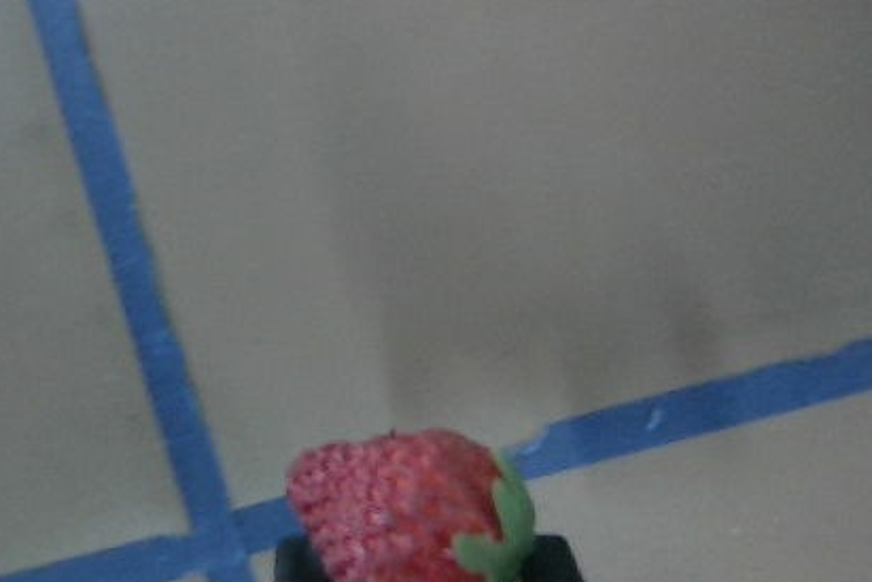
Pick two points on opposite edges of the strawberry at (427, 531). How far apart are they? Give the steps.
Real size ~ 3.2 cm
Edge pixels: (330, 578), (523, 485)
Size in pixels = sqrt((523 - 330)**2 + (578 - 485)**2) = 214 px
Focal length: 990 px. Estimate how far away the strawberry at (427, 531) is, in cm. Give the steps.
Distance from the camera = focal length * real size / size in pixels = 990 * 3.2 / 214 = 14.8 cm
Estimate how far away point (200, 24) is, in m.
0.21
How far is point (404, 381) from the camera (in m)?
0.20
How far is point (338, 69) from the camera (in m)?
0.20
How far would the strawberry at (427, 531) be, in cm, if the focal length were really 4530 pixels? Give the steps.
Distance from the camera = focal length * real size / size in pixels = 4530 * 3.2 / 214 = 67.7 cm
